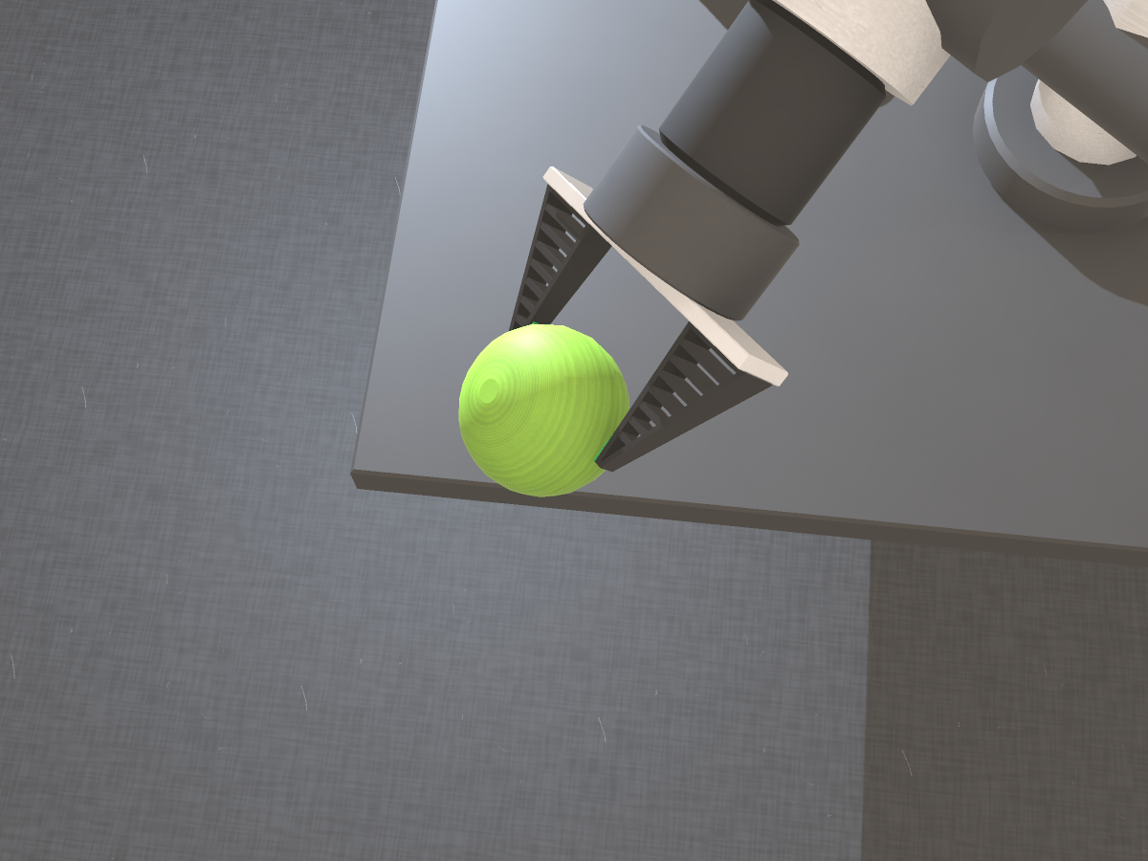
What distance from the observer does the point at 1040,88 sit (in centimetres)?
82.8

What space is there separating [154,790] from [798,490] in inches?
44.99

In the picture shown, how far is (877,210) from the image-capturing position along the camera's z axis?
0.861m

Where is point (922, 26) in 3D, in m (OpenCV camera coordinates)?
(0.110, -0.127, 0.442)

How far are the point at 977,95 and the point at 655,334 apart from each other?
0.876ft

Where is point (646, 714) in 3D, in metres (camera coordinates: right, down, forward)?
(0.087, 0.342, 1.693)

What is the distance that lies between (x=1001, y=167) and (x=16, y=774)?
1.364 metres

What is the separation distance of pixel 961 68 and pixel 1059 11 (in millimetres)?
448

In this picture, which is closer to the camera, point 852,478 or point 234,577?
point 852,478

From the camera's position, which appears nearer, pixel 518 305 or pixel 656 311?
pixel 518 305

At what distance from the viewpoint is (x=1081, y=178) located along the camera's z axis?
0.827m

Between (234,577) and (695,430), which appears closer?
(695,430)

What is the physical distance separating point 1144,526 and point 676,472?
0.261 meters

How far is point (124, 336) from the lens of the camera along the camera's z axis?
1.894 m

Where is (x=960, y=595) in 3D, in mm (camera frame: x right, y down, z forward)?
(481, 205, 1744)

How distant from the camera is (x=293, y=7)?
2099mm

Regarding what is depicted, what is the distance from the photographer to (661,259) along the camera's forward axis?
0.465 m

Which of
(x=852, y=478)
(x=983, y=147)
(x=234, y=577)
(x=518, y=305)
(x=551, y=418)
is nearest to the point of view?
(x=551, y=418)

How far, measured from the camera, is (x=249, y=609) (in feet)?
5.734

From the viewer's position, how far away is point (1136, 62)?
0.738 metres

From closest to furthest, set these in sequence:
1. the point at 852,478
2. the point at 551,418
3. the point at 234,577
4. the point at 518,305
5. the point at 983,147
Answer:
the point at 551,418, the point at 518,305, the point at 852,478, the point at 983,147, the point at 234,577

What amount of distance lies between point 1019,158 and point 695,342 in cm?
43.6

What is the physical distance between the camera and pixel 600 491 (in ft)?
2.604
